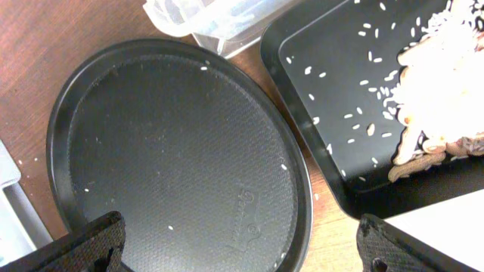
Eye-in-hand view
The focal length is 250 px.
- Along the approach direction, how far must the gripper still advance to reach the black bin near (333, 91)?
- 15.5 centimetres
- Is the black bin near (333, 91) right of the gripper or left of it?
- right
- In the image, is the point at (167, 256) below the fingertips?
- yes
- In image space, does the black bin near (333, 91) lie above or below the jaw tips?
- above
